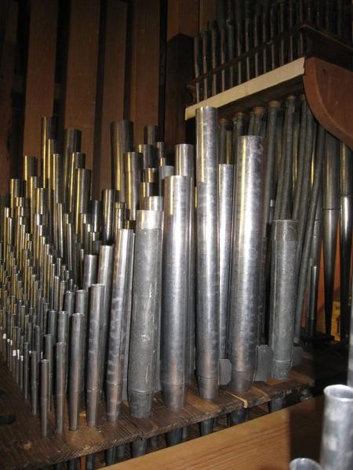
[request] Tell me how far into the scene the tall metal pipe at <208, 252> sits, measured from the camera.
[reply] roughly 170.0 centimetres
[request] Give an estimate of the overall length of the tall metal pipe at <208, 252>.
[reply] roughly 80.0 centimetres
